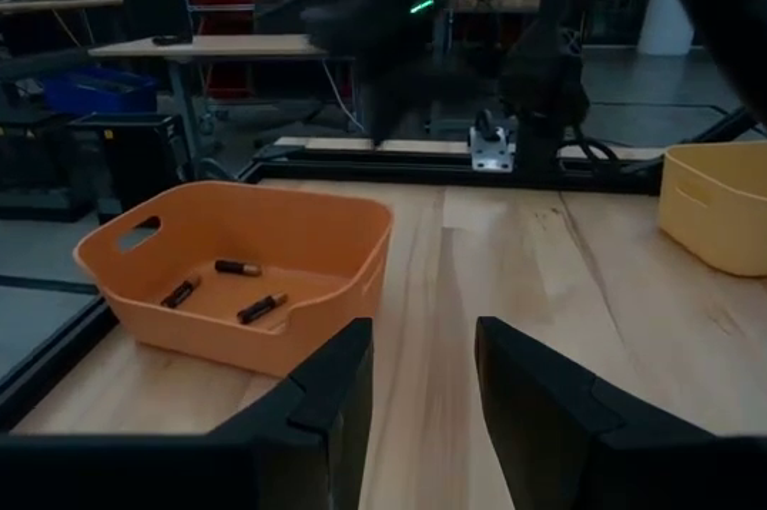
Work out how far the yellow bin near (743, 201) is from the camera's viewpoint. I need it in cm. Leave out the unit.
37.8
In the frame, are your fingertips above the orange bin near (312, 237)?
no
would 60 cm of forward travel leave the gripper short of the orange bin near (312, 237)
no
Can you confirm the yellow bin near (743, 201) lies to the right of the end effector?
yes
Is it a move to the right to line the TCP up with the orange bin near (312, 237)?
no
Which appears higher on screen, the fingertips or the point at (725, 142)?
the point at (725, 142)
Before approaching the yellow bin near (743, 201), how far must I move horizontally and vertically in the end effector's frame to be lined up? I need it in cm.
right: 29.1 and down: 3.0
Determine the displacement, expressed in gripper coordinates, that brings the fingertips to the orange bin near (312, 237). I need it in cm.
left: 6.6, down: 6.0 and forward: 27.3
